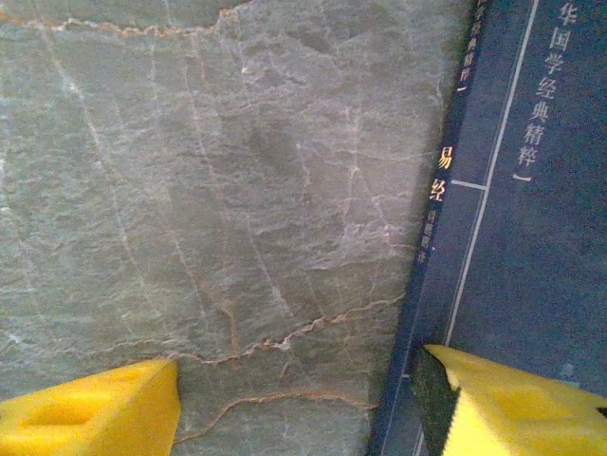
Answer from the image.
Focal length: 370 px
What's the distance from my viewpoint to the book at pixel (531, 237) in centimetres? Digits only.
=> 8.9
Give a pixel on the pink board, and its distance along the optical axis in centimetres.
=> no pink board visible
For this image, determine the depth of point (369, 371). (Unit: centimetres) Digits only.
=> 10.1
